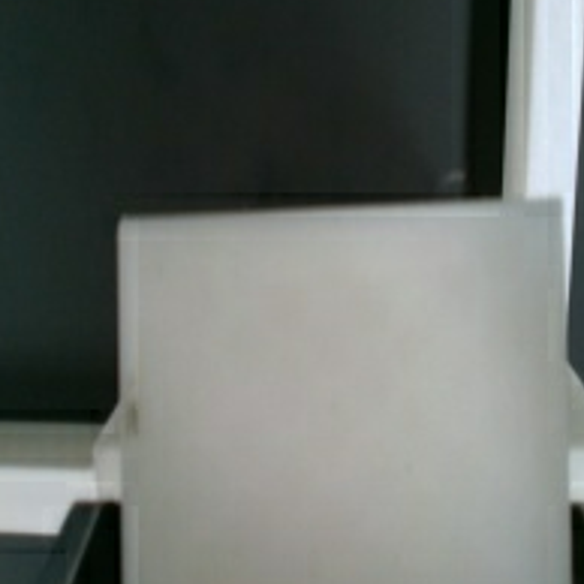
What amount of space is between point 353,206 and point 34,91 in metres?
0.163

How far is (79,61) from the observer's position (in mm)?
240

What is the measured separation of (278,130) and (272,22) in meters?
0.029

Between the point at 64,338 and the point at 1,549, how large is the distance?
8.9 cm

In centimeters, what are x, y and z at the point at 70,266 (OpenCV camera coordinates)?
(-11.7, -0.8, 25.7)

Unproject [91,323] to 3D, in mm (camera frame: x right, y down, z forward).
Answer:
(-107, 9, 261)

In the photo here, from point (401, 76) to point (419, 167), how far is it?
0.026 m

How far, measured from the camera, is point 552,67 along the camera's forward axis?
7.45 inches

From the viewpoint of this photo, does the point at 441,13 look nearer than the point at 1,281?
Yes

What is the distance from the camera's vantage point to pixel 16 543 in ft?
0.937

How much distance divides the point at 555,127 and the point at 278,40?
0.407ft

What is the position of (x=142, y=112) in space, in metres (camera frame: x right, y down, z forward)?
(-0.074, -0.050, 0.240)

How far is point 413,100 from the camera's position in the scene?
8.86 inches

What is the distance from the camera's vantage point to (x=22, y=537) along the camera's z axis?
0.932 ft

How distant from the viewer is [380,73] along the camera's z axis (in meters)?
0.225

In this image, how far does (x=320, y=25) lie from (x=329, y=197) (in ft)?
0.152

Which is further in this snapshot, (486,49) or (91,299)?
(91,299)

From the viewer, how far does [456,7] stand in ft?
0.711

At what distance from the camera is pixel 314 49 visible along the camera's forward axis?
22.7cm

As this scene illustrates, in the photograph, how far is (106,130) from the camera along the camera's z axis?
0.244 metres

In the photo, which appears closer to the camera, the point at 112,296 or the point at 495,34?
the point at 495,34
